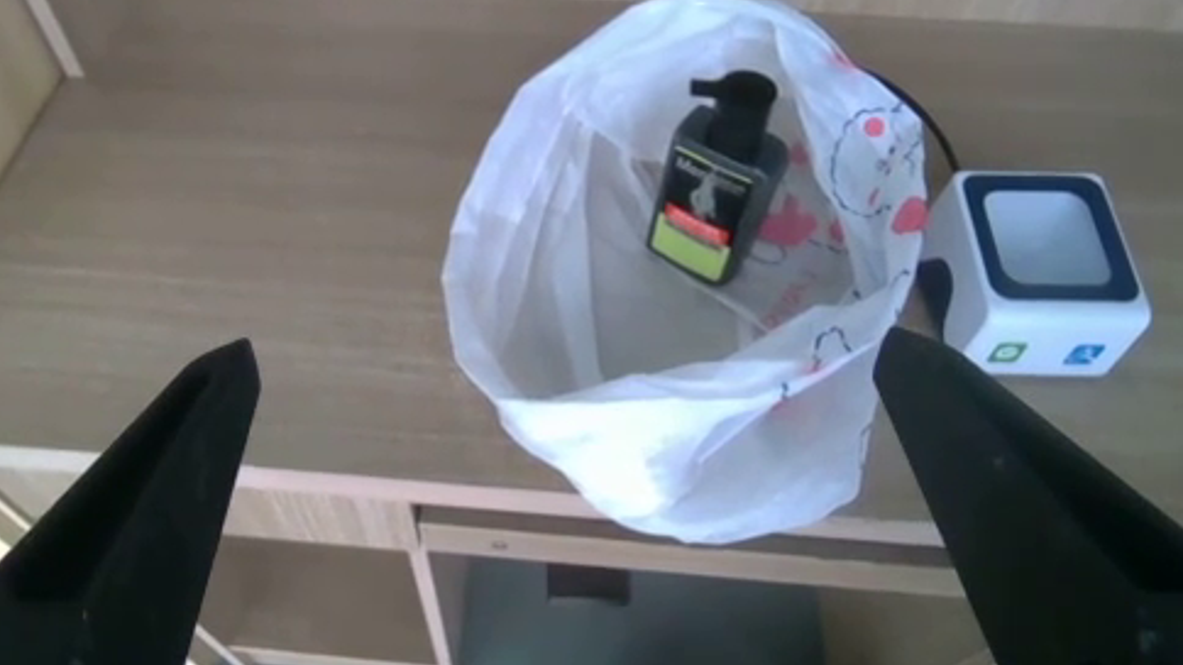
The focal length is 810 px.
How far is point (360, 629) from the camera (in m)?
0.968
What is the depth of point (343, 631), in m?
0.967
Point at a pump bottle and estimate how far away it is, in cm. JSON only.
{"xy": [710, 174], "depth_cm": 44.6}
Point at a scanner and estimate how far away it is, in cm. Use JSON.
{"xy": [1042, 272], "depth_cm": 44.6}
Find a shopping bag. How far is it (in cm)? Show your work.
Position in the image: (688, 331)
Edge pixels: (463, 200), (899, 320)
Size in the image = sqrt((899 - 463)^2 + (320 - 200)^2) = 452 px
Actual size: about 24.8 cm
Distance = focal length * actual size / size in the image = 810 * 24.8 / 452 = 44.4 cm
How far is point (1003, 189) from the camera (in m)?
0.470
